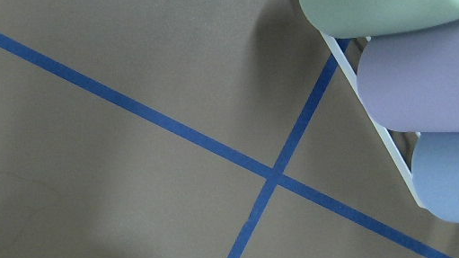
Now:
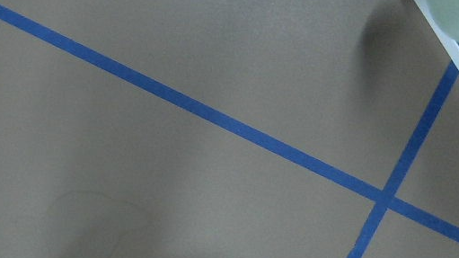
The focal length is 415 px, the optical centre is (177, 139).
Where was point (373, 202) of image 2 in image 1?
[264, 179]
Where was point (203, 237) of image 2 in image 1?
[111, 213]
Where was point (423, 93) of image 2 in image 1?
[307, 82]
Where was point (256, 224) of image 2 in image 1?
[160, 200]
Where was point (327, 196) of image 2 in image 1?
[224, 174]
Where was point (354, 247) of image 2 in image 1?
[248, 220]
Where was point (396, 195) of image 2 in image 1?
[284, 172]
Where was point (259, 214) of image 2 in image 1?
[163, 191]
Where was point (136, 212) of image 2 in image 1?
[47, 191]
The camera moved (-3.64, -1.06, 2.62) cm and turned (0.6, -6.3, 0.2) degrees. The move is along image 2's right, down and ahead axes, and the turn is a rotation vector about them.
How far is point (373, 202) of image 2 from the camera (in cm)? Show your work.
Match in image 1: (264, 179)
Lens distortion: small
Without the rotation = (264, 179) rotated by (-0.6, 6.3, -0.2) degrees = (313, 184)
Parallax in x = 313 − 373 = -60 px
Pixels from centre = 313 − 177 = 136 px
Depth = (focal length × move right − pixels from centre × move ahead) ÷ parallax = (415 × (-3.64) − 136 × 2.62) ÷ (-60) = (-1510.6 − 356.32) ÷ (-60) = -1866.92 ÷ (-60) = 31.1 cm
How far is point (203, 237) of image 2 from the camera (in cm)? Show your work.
Match in image 1: (111, 213)
Lens distortion: small
Without the rotation = (111, 213) rotated by (-0.6, 6.3, -0.2) degrees = (157, 217)
Parallax in x = 157 − 203 = -46 px
Pixels from centre = 157 − 177 = -20 px
Depth = (focal length × move right − pixels from centre × move ahead) ÷ parallax = (415 × (-3.64) − (-20) × 2.62) ÷ (-46) = (-1510.6 − (-52.4)) ÷ (-46) = -1458.2 ÷ (-46) = 31.7 cm
